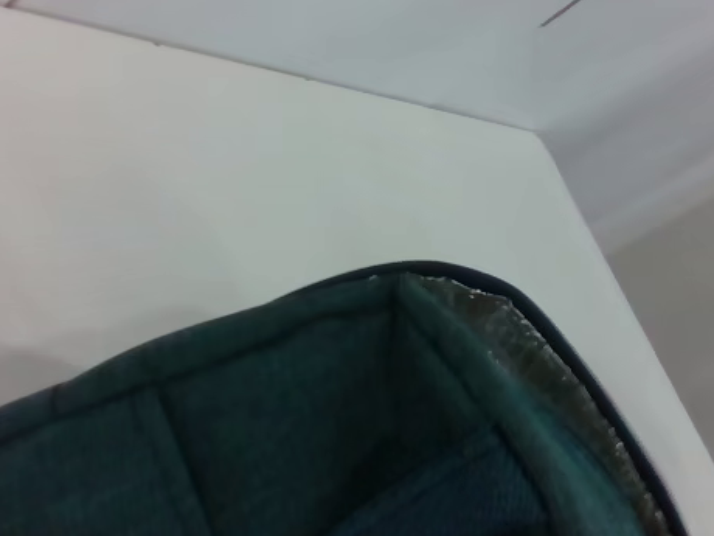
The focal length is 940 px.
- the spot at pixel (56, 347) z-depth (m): 0.363
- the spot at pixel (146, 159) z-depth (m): 0.456
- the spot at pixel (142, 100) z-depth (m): 0.474
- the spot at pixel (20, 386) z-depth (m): 0.342
